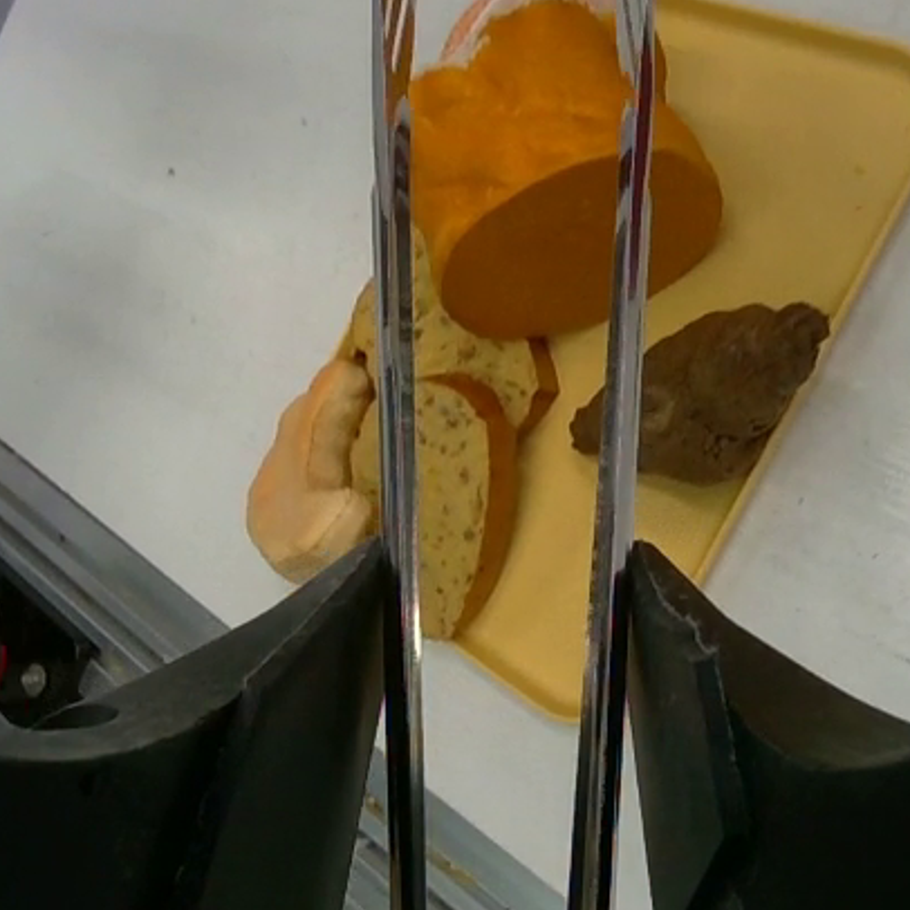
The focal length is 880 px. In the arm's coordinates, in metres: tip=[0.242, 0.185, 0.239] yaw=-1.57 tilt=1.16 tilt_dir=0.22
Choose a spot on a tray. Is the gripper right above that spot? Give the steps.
Tray: pixel (816, 122)
Where the gripper would land: (780, 615)
Error right in the image ≈ 0.028 m
Error up in the image ≈ 0.203 m
Image right, in the arm's axes = (cos(yaw), sin(yaw)) = (cos(-1.57), sin(-1.57)) = (0.001, -1.000)
Image up, in the arm's axes = (-sin(yaw), cos(yaw)) = (1.000, 0.001)
Move = error right · image right + error up · image up = 0.028 · (0.001, -1.000) + 0.203 · (1.000, 0.001) = (0.203, -0.028) m
New position = tip + move = (0.242, 0.185) + (0.203, -0.028) = (0.445, 0.157) m
Distance to move = √(0.203² + (-0.028)²) = 0.205 m
Lined up (within 0.02 m)? 0.205 ≥ 0.02, so no
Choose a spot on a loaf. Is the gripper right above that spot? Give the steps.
Loaf: pixel (516, 106)
Where the gripper would land: (780, 615)
Error right in the image ≈ -0.059 m
Error up in the image ≈ 0.171 m
Image right, in the arm's axes = (cos(yaw), sin(yaw)) = (cos(-1.57), sin(-1.57)) = (0.001, -1.000)
Image up, in the arm's axes = (-sin(yaw), cos(yaw)) = (1.000, 0.001)
Move = error right · image right + error up · image up = -0.059 · (0.001, -1.000) + 0.171 · (1.000, 0.001) = (0.171, 0.059) m
New position = tip + move = (0.242, 0.185) + (0.171, 0.059) = (0.413, 0.244) m
Distance to move = √(0.171² + 0.059²) = 0.181 m
Lined up (within 0.02 m)? 0.181 ≥ 0.02, so no
